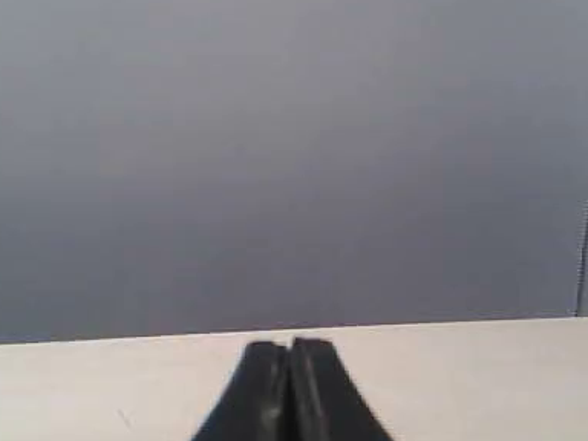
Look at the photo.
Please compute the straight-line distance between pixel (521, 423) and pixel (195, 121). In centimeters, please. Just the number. 50.8
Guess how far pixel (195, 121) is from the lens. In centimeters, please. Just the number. 87.9
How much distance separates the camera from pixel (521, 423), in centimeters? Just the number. 53.9
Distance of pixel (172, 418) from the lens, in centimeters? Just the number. 56.3
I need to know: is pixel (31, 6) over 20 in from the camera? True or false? true
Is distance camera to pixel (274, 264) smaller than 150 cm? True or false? true
